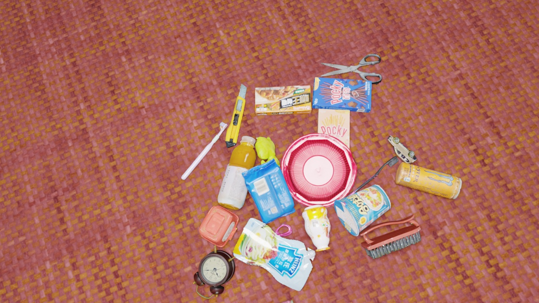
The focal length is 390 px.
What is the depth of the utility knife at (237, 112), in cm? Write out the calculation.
Edges: (243, 84), (229, 147)
True size across the line of sight ≈ 17.8 cm
Size in pixels = √((243 − 229)² + (147 − 84)²) = 65 px
Depth = focal length × true size / size in pixels = 390 × 17.8 / 65 = 106.8 cm
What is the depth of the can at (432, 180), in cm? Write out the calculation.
Edges: (396, 172), (460, 190)
True size across the line of sight ≈ 16.6 cm
Size in pixels = √((460 − 396)² + (190 − 172)²) = 66 px
Depth = focal length × true size / size in pixels = 390 × 16.6 / 66 = 98.1 cm
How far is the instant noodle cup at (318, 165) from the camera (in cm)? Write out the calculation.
Edges: (280, 168), (357, 168)
True size across the line of sight ≈ 18.9 cm
Size in pixels = 357 − 280 = 77 px
Depth = focal length × true size / size in pixels = 390 × 18.9 / 77 = 95.7 cm
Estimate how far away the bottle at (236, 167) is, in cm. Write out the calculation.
Edges: (249, 136), (227, 208)
True size across the line of sight ≈ 19.4 cm
Size in pixels = √((249 − 227)² + (208 − 136)²) = 75 px
Depth = focal length × true size / size in pixels = 390 × 19.4 / 75 = 100.9 cm
